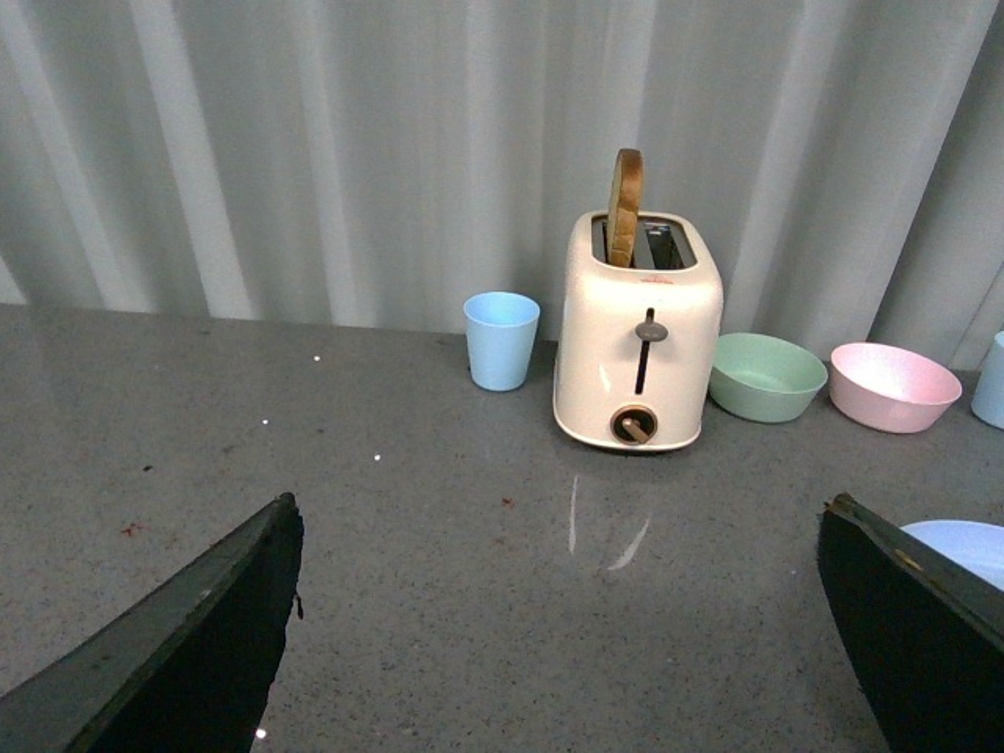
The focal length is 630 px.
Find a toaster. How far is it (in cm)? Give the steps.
Pixel: (639, 322)
Edges: (561, 323), (716, 339)
Apparent size = √((716 − 561)² + (339 − 323)²) = 156 px
Actual size ≈ 12.7 cm
Depth = focal length × actual size ÷ apparent size = 630 × 12.7 ÷ 156 = 51.3 cm
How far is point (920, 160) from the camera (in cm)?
57.8
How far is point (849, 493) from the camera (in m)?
0.535
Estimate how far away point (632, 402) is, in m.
0.528
